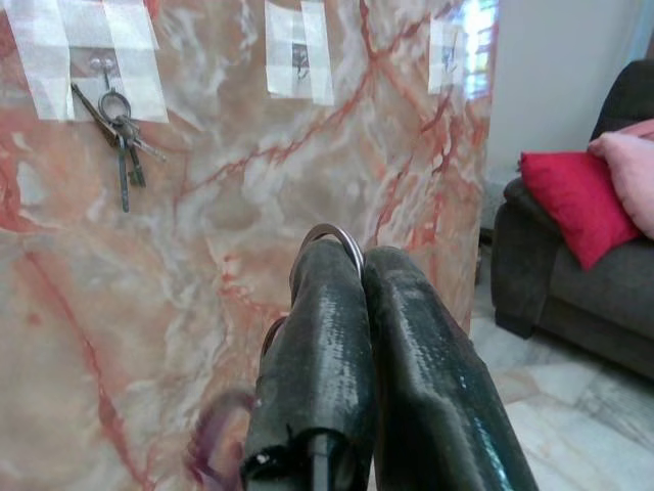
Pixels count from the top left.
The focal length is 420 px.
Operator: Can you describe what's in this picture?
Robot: A dark two-fingered gripper with a metal ring at its fingers points at a marble-patterned surface with taped-on hooks and a hanging bunch of keys, with a dark sofa and cushions to the right.
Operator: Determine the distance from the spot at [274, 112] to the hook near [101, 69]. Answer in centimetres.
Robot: 17.5 centimeters.
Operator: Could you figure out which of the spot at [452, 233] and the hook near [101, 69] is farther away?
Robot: The spot at [452, 233].
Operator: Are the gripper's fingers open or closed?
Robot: Closed, or nearly so
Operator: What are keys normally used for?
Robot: They are used to lock and unlock things such as doors.
